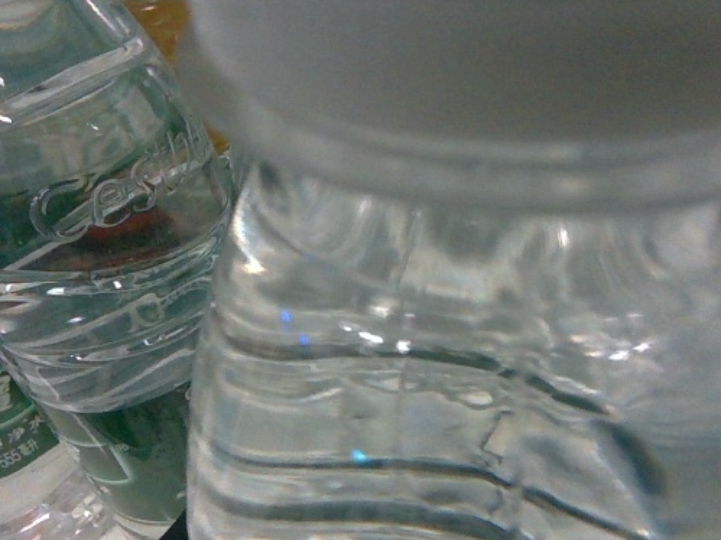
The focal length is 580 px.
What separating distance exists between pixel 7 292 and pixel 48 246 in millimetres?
13

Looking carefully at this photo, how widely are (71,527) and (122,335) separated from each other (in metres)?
0.13

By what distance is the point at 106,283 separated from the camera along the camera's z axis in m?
0.12

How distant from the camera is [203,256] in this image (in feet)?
0.40

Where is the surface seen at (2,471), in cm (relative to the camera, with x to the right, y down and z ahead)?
(-10.7, 6.0, 17.3)

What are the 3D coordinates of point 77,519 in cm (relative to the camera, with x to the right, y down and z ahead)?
(-10.0, 8.8, 20.7)

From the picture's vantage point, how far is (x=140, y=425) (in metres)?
0.13

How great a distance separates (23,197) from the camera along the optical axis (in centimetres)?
10.7

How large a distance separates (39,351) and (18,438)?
0.227ft

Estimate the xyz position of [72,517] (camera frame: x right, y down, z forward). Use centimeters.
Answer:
(-10.1, 8.7, 20.5)

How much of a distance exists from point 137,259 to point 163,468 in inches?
2.39

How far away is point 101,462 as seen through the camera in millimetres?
143

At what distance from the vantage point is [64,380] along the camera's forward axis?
12.4 centimetres

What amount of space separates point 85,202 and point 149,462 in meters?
0.07

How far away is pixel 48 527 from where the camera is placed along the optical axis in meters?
0.20

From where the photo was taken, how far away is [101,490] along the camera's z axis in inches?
6.16

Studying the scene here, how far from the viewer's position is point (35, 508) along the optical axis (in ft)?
0.63
